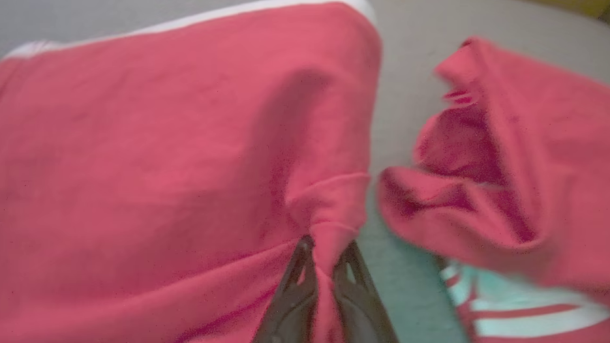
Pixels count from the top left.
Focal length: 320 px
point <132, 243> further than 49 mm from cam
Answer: yes
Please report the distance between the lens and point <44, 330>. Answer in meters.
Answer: 0.090 m
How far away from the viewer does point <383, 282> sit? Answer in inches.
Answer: 5.7 in
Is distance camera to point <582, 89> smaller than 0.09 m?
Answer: no
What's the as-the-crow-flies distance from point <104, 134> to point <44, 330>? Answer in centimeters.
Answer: 6.1 cm
